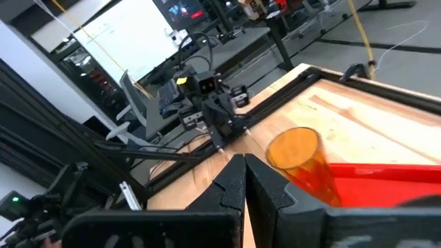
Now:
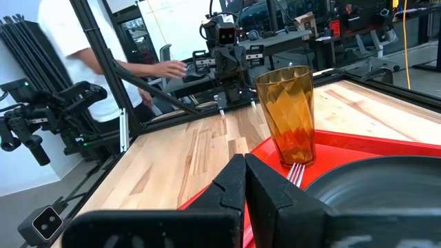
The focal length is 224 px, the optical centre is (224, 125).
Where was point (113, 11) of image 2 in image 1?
[49, 50]
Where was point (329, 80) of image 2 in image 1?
[308, 84]
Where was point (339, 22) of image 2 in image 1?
out of view
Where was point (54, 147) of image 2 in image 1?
hidden
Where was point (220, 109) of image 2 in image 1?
[218, 147]
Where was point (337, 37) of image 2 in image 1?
[286, 9]
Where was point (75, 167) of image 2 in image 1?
hidden
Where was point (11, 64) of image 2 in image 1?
out of view
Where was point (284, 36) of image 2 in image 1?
[243, 38]
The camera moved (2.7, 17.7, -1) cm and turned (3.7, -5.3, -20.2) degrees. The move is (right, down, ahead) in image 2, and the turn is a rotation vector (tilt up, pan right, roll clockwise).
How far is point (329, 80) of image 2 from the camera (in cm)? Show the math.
In image 1: (308, 84)
Lens distortion: small
Corrected for the turn = (308, 84) rotated by (-3.7, 5.3, 20.2) degrees = (339, 133)
Shift in y = 133 - 80 = 53 px
Pixels from centre = 133 - 125 = 8 px
Depth = (focal length * move down - pixels from centre * move ahead) / shift = (224 * 17.7 - 8 * (-1)) / 53 = (3964.8 - (-8)) / 53 = 3972.8 / 53 = 75.0 cm
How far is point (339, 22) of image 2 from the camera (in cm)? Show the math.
In image 1: out of view, so can't triangulate
Estimated depth ≈ 226.1 cm
